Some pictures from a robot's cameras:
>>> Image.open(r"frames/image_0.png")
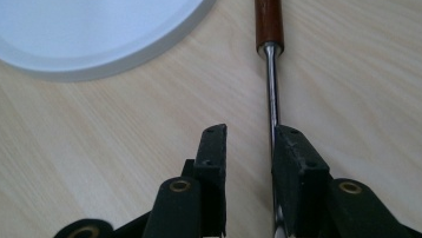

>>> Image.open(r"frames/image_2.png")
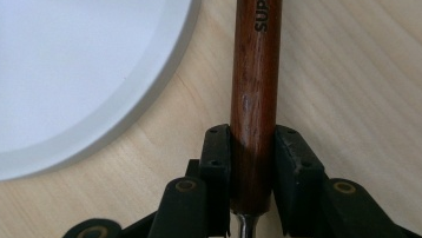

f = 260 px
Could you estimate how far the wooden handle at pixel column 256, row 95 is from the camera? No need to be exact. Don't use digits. eight centimetres
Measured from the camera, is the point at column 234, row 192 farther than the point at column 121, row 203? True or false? false
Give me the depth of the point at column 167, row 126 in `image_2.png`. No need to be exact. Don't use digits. thirteen centimetres
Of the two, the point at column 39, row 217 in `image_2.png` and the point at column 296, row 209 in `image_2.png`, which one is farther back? the point at column 39, row 217 in `image_2.png`
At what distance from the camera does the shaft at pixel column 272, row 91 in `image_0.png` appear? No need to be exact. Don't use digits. fourteen centimetres
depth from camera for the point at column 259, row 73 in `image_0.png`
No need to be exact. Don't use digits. seventeen centimetres
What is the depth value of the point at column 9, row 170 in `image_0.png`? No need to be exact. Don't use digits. seventeen centimetres
